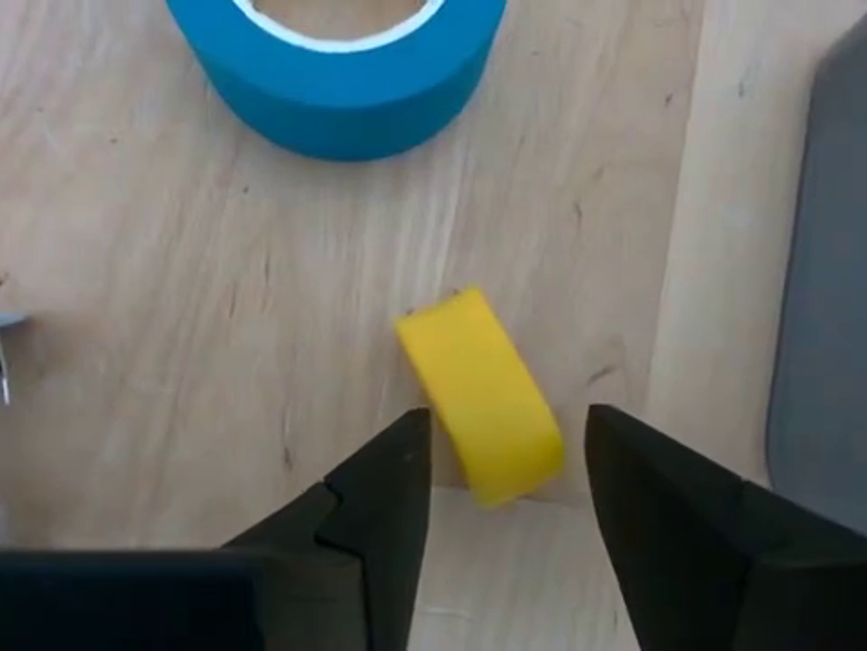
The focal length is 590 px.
Report the blue tape's offset above or below the gripper's aim line in the gripper's frame.

Move 5.7 cm up.

side-to-side offset of the blue tape from fingertips

Something like 2.9 cm to the left.

How far ahead of the fingertips is the blue tape, measured along the gripper's pointing direction?

Around 1.2 cm forward.

